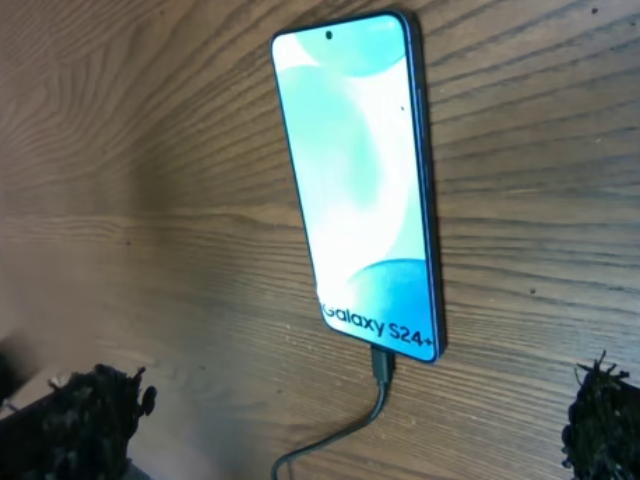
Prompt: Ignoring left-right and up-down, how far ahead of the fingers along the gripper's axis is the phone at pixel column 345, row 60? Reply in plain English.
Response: The approach depth from the fingertips to the phone at pixel column 345, row 60 is about 5 inches.

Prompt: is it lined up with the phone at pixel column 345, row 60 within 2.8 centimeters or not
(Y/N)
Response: N

